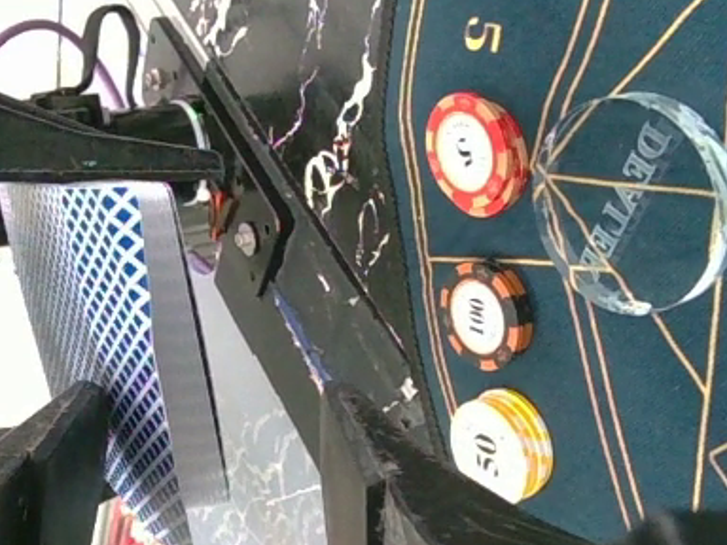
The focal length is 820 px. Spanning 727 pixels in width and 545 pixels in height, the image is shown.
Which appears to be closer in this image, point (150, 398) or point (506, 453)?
point (150, 398)

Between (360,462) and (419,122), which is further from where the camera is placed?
(419,122)

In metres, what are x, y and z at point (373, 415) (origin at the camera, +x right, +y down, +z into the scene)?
(0.001, 0.022, 0.124)

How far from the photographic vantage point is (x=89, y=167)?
0.16 metres

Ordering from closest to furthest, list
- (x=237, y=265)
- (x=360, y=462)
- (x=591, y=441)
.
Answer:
(x=360, y=462) < (x=591, y=441) < (x=237, y=265)

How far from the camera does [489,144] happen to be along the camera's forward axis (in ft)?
0.93

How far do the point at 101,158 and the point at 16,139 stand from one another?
1.9cm

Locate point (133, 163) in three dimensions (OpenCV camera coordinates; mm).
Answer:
(-49, -23, 171)

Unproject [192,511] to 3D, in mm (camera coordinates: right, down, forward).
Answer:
(-32, 45, 150)

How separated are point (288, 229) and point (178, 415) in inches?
12.40

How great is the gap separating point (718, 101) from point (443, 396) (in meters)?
0.17

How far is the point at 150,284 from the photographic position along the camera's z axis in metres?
0.13

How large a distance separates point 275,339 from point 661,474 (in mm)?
265

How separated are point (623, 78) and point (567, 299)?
74 mm

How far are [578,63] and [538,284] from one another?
75mm

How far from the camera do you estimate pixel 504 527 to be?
8.2cm

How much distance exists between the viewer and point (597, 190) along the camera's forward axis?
257 millimetres

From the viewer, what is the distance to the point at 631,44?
0.24 m

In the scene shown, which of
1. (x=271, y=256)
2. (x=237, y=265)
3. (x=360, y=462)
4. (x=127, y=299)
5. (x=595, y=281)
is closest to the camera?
(x=360, y=462)

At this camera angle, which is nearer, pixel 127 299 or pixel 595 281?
pixel 127 299

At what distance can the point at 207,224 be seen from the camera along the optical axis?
1.747 feet

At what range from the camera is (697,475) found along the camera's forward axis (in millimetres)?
252

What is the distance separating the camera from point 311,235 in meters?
0.43
